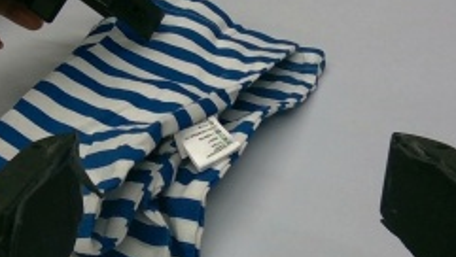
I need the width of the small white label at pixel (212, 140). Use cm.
I'd estimate 2.7cm.

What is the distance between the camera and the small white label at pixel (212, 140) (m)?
Maybe 0.200m.

